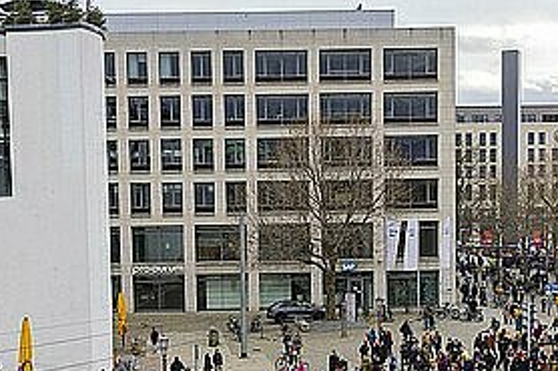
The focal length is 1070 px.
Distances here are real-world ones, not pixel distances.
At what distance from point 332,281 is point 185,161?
1339cm

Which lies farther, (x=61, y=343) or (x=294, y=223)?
(x=294, y=223)

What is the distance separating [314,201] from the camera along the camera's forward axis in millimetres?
53950

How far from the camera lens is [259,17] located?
248 ft

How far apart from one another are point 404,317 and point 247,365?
51.9ft

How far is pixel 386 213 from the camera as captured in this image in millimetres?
58035

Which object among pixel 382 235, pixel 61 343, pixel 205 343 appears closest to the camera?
pixel 61 343

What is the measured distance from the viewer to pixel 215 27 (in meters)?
76.3

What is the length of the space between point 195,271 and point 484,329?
61.3 feet

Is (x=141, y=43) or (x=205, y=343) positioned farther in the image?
(x=141, y=43)

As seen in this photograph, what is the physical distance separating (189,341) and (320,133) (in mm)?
12784

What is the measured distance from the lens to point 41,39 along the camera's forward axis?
40.5m

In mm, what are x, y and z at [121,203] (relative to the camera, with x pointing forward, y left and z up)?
(62161, 9090, -1053)

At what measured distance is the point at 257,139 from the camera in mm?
61747

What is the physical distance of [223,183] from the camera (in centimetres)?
6192

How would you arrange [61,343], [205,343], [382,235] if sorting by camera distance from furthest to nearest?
[382,235] > [205,343] > [61,343]

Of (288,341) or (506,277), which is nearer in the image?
(288,341)

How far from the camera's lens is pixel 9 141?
40810mm

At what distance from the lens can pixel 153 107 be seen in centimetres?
6193

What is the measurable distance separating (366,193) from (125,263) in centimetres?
1595

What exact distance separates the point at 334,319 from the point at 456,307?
7.55 meters

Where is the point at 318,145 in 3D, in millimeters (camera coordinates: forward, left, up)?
(54031, -1960, 1994)

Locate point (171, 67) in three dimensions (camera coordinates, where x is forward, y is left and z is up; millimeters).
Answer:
(61899, 6111, 6713)
